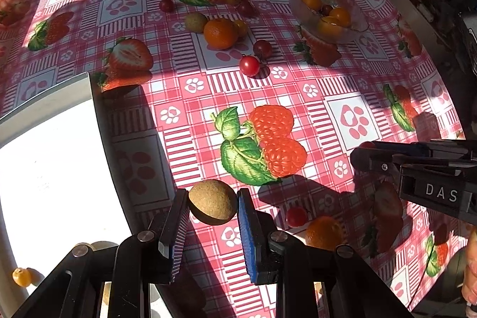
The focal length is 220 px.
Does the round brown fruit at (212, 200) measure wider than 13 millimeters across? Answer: Yes
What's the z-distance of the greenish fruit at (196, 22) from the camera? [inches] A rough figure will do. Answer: 9 inches
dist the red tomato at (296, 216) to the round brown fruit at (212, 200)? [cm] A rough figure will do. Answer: 10 centimeters
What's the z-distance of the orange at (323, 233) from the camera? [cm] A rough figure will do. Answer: 15 centimeters
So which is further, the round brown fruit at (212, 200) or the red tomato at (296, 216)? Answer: The red tomato
